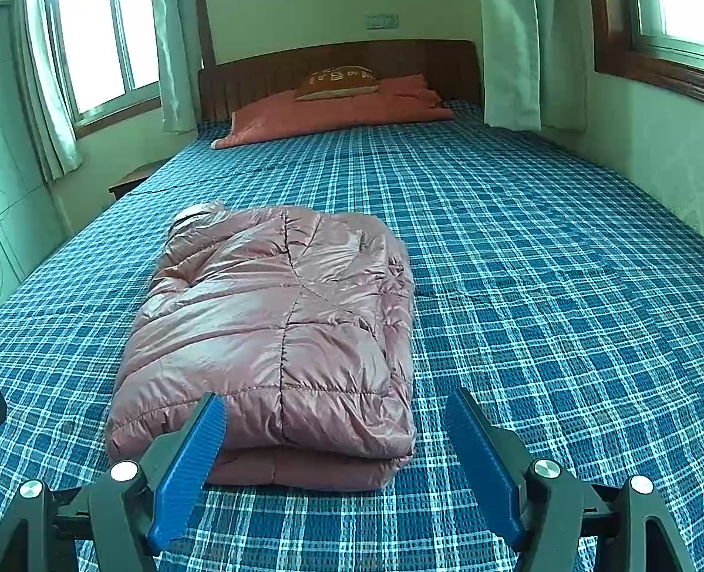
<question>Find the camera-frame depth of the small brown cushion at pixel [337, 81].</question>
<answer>roughly 137.6 cm</answer>
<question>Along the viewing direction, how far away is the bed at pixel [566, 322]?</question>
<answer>roughly 33.4 cm</answer>
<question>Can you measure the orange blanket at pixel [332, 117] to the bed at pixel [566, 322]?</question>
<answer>roughly 128.0 cm</answer>
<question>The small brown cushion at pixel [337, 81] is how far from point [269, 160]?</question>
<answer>roughly 65.8 cm</answer>
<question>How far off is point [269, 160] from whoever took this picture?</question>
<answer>roughly 99.8 cm</answer>
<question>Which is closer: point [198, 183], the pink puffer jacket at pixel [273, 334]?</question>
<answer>the pink puffer jacket at pixel [273, 334]</answer>
